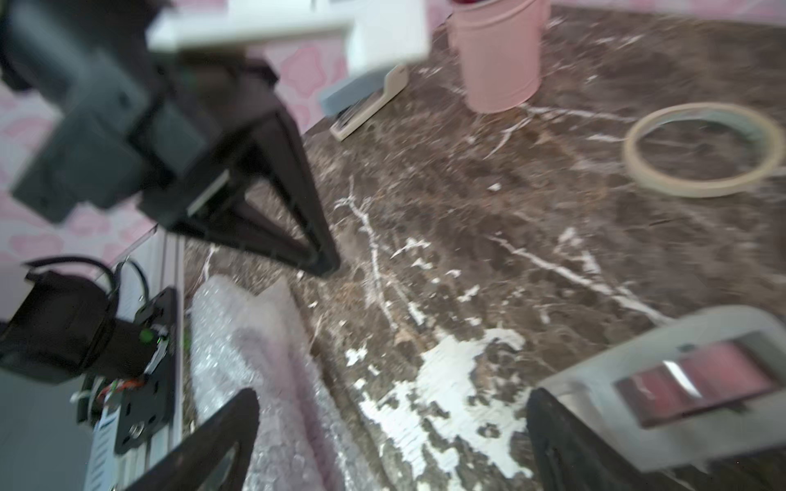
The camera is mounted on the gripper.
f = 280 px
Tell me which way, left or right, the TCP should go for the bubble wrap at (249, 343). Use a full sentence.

In the photo, the bubble wrap at (249, 343) is found to the left of the gripper.

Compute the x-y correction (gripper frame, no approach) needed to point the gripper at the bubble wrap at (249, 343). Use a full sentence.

Aligning the claw with the bubble wrap at (249, 343) in the gripper's frame takes 12.5 centimetres left and 9.1 centimetres down.

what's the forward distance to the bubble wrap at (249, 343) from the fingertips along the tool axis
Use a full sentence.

The forward offset of the bubble wrap at (249, 343) from the gripper's fingertips along the tool axis is 11.7 centimetres.

